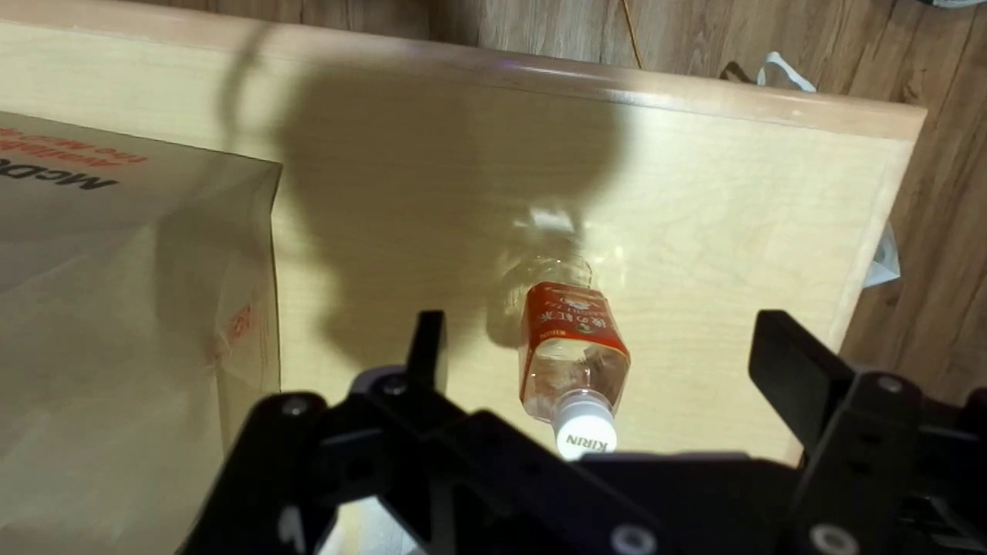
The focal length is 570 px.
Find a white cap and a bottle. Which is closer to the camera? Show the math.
White cap: pixel (586, 430), depth ≈ 28.2 cm
Bottle: pixel (573, 355), depth ≈ 32.5 cm
Comparison: 28.2 < 32.5
Closer: white cap
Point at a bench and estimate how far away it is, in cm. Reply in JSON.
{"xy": [732, 232], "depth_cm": 45.9}
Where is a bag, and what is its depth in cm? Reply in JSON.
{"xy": [124, 324], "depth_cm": 28.6}
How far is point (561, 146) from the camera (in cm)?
44.0
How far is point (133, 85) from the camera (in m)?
0.434
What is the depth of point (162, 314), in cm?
31.6
